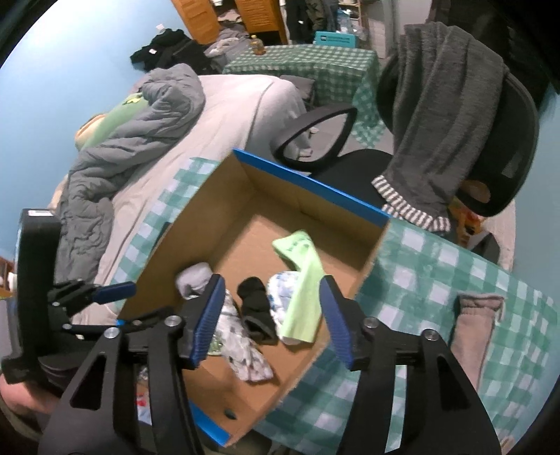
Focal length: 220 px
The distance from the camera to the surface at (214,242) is 13.4 inches.
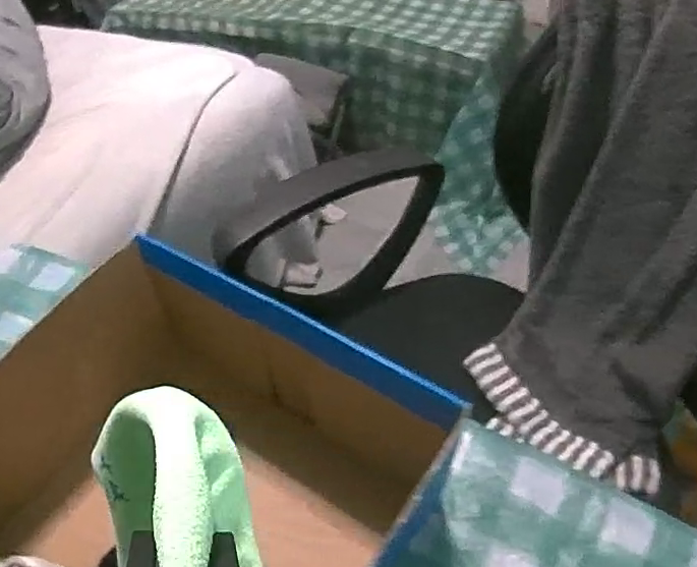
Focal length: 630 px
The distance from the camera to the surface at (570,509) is 14.1 inches.
